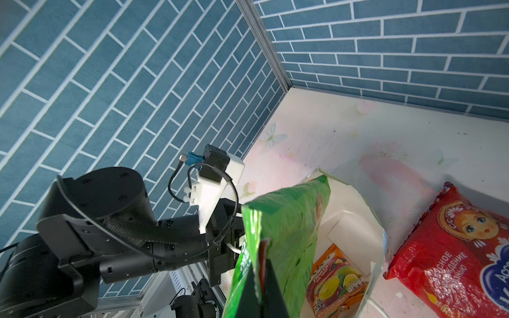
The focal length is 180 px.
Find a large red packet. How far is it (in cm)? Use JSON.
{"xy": [451, 253], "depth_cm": 28.8}
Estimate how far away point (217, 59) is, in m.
0.56
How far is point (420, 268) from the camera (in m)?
0.30
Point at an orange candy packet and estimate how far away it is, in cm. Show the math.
Position in the image: (336, 277)
Edge pixels: (309, 304), (352, 267)
Apparent span = √((352 - 309)² + (304 - 267)²) = 57 px
Real span ≈ 10.9 cm
Depth = focal length · real span / apparent span = 180 · 10.9 / 57 = 34.4 cm
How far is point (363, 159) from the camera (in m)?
0.49
